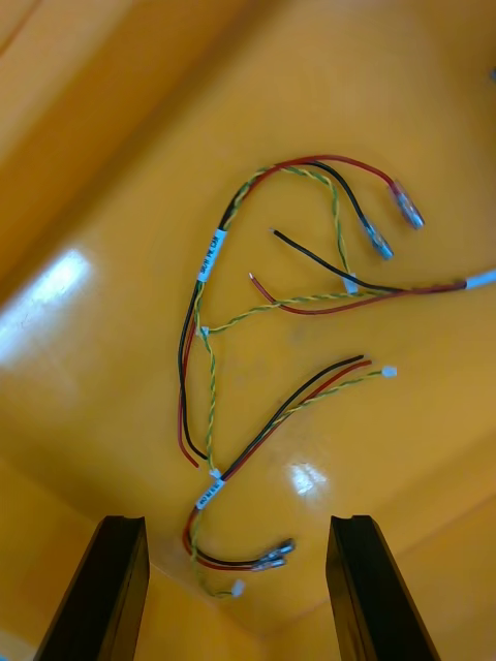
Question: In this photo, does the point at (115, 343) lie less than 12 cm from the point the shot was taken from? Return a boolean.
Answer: False

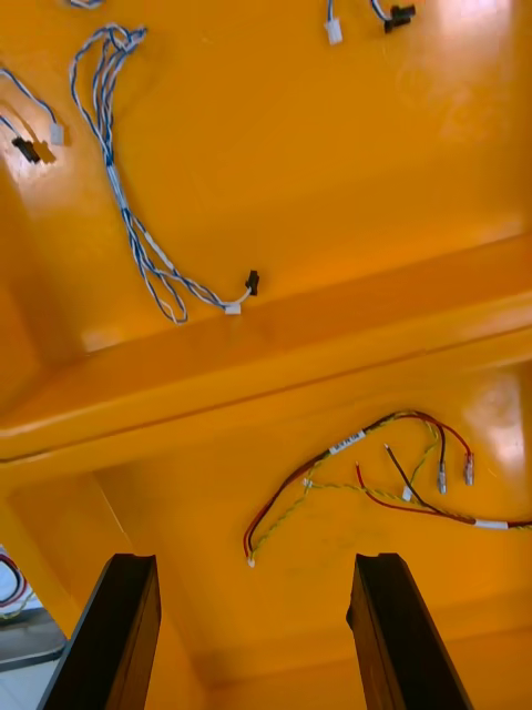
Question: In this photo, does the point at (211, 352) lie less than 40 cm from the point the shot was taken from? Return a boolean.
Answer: True

